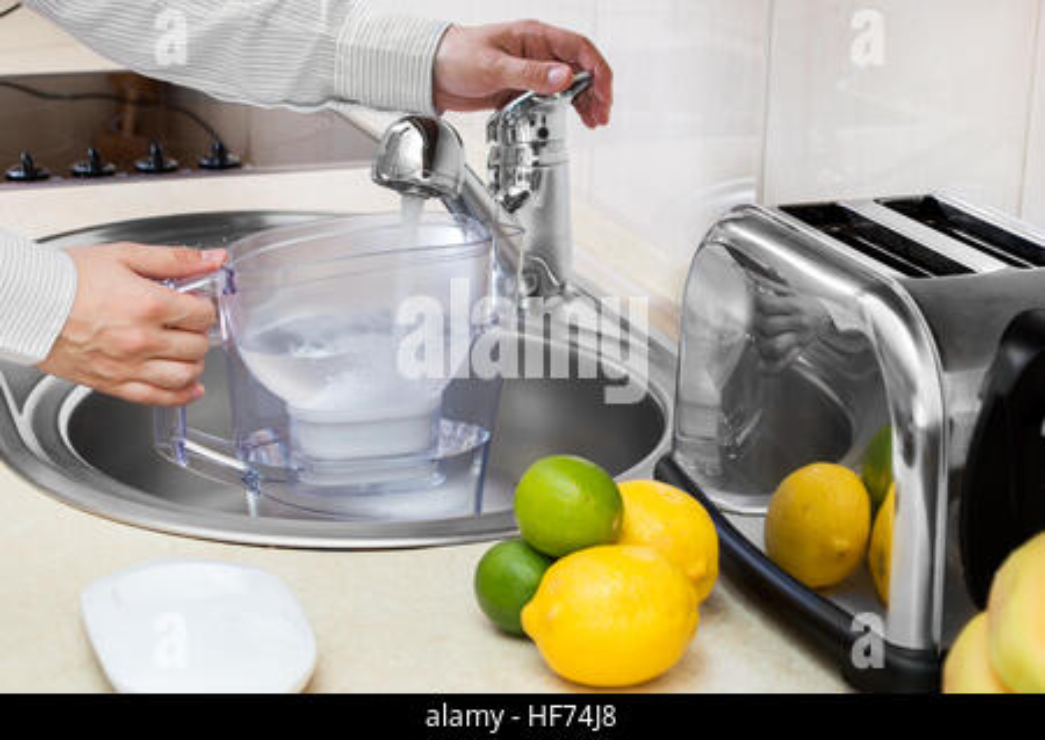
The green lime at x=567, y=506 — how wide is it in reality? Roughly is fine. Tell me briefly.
It measures about 2 inches.
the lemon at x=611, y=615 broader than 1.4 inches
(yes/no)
Yes
